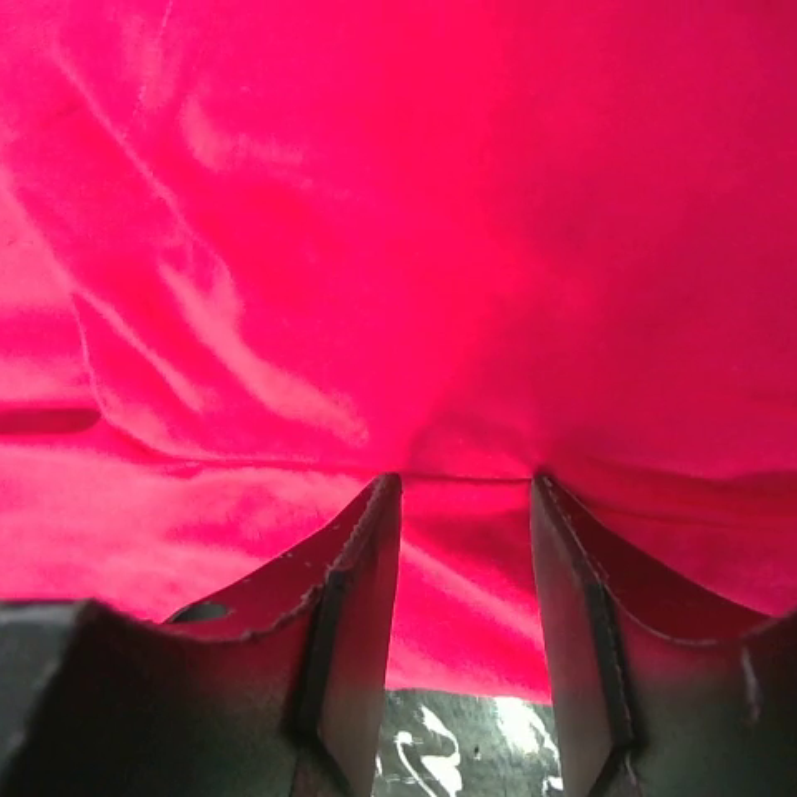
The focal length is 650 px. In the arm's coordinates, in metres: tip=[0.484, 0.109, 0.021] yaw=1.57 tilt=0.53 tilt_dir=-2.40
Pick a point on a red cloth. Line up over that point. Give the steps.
Red cloth: at (271, 253)
Spot straight below the gripper: (466, 486)
Error right in the picture ≈ -0.040 m
Error up in the picture ≈ 0.052 m
Picture right, in the arm's axes = (cos(yaw), sin(yaw)) = (cos(1.57), sin(1.57)) = (0.001, 1.000)
Picture up, in the arm's axes = (-sin(yaw), cos(yaw)) = (-1.000, 0.001)
Move = error right × picture right + error up × picture up = -0.040 × (0.001, 1.000) + 0.052 × (-1.000, 0.001) = (-0.052, -0.040) m
Target = tip + move = (0.484, 0.109) + (-0.052, -0.040) = (0.432, 0.069) m
Length of the move = √((-0.052)² + (-0.040)²) = 0.066 m
Lined up already (within 0.02 m)? 0.066 ≥ 0.02, so no
